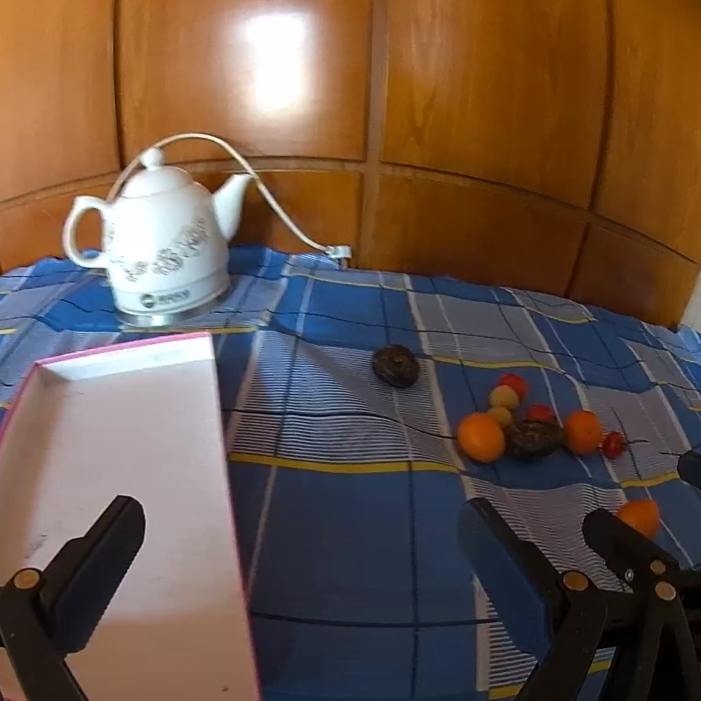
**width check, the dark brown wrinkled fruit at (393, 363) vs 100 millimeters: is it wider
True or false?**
False

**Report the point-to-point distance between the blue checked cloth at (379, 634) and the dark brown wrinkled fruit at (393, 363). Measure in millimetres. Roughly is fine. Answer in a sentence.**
The Euclidean distance from the blue checked cloth at (379, 634) to the dark brown wrinkled fruit at (393, 363) measures 219 millimeters.

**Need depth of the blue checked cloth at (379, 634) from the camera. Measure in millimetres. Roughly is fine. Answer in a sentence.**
The camera is separated from the blue checked cloth at (379, 634) by 164 millimeters.

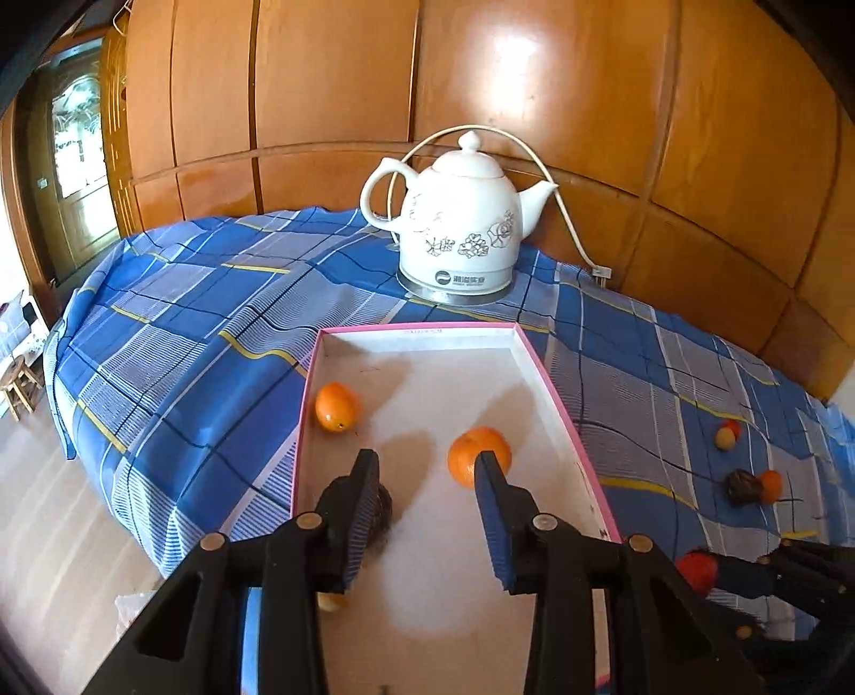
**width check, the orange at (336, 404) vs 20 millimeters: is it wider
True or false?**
True

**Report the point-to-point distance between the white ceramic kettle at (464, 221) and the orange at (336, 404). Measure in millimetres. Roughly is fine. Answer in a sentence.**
The Euclidean distance from the white ceramic kettle at (464, 221) to the orange at (336, 404) measures 226 millimeters.

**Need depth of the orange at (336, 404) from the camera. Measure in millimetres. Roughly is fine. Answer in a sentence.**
The camera is separated from the orange at (336, 404) by 219 millimeters.

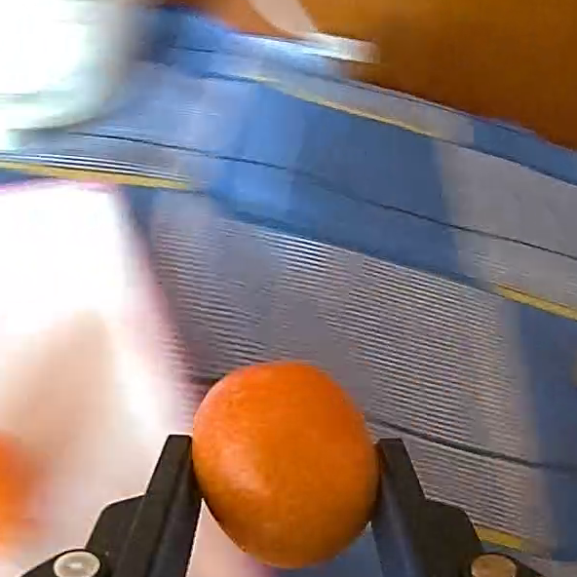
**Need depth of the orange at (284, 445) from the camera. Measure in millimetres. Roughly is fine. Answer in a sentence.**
The camera is separated from the orange at (284, 445) by 103 millimeters.

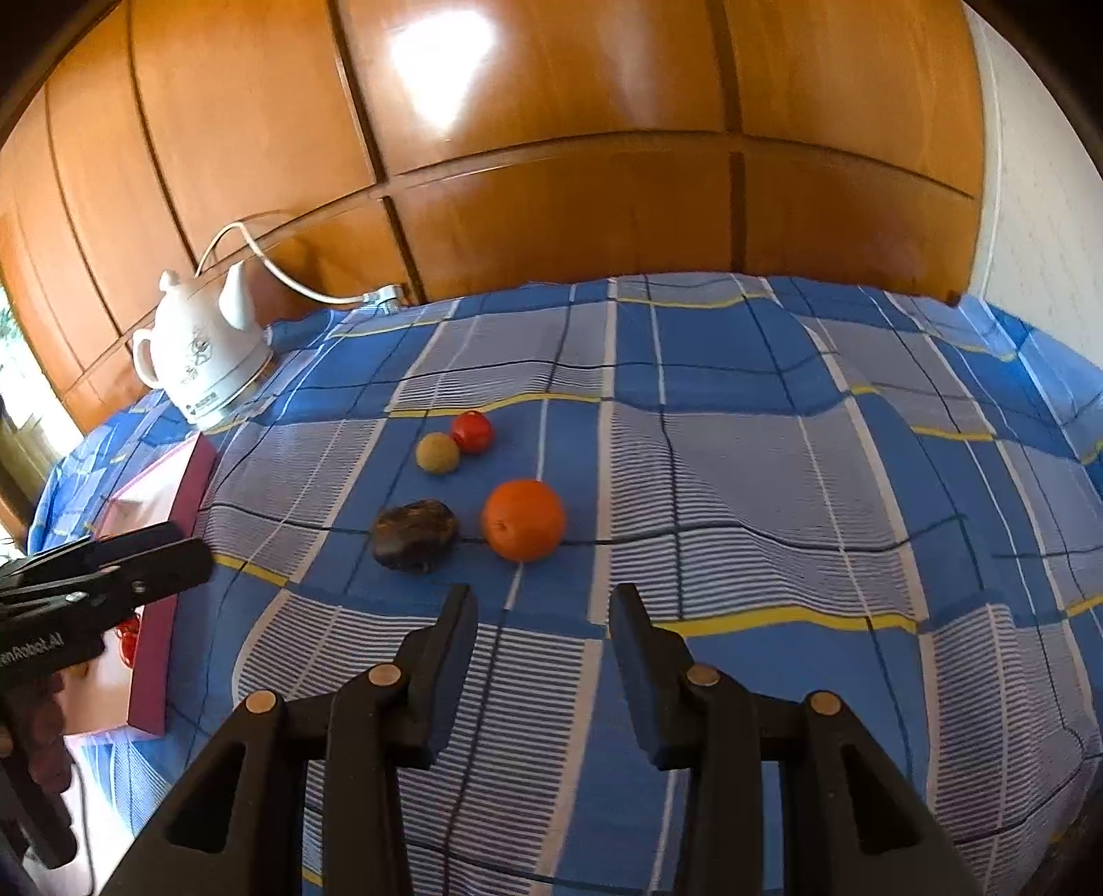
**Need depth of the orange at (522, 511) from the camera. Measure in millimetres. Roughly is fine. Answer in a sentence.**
The camera is separated from the orange at (522, 511) by 188 millimeters.

